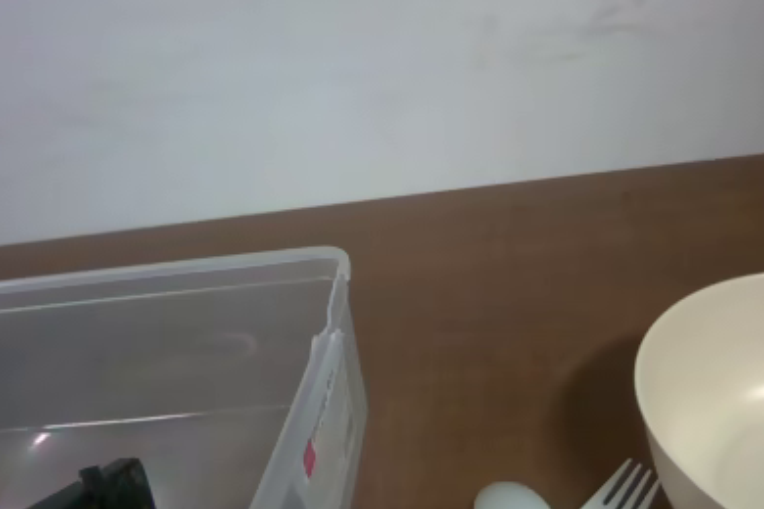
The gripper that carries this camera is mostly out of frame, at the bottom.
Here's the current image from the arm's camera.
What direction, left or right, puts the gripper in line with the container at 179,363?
That's left.
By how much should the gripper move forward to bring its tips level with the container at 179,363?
About 0.234 metres along the axis.
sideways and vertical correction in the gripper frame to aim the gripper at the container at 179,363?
Move 0.162 metres to the left and 0.134 metres down.
